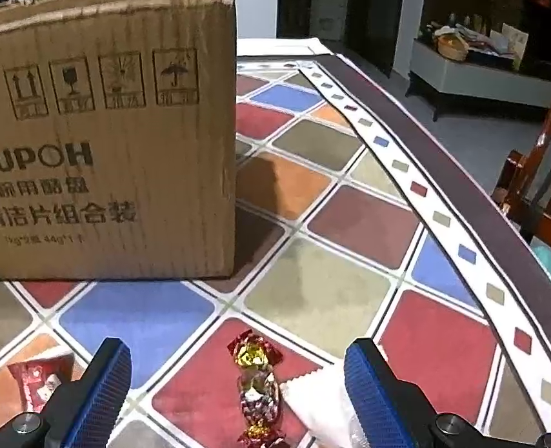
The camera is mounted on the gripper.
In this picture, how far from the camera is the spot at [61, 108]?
Maybe 0.141 meters.

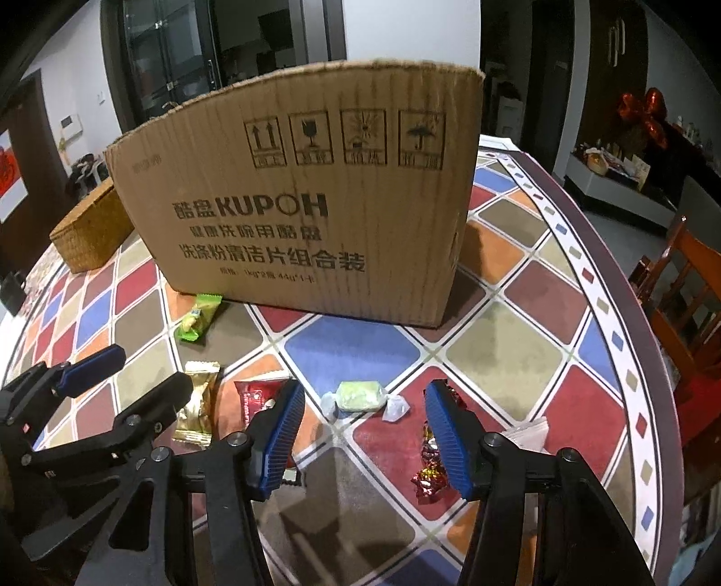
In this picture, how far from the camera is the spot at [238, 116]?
Maybe 0.086 meters.

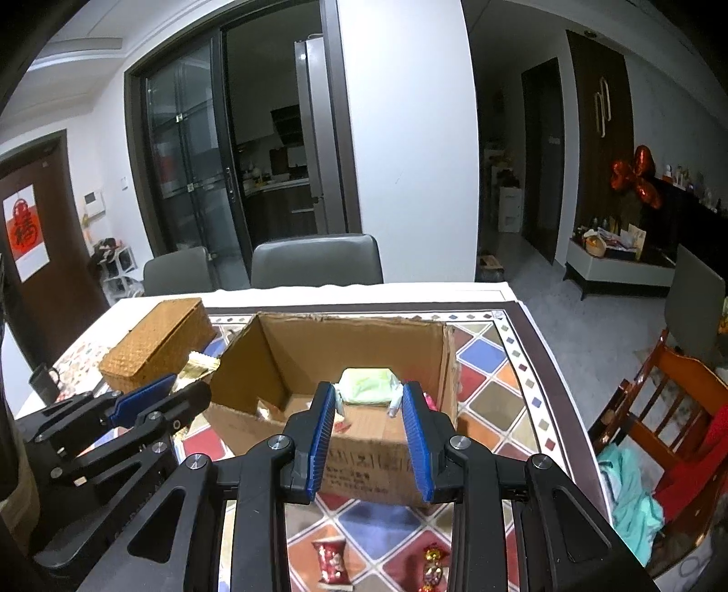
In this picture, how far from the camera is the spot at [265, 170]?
Maybe 3.333 meters.

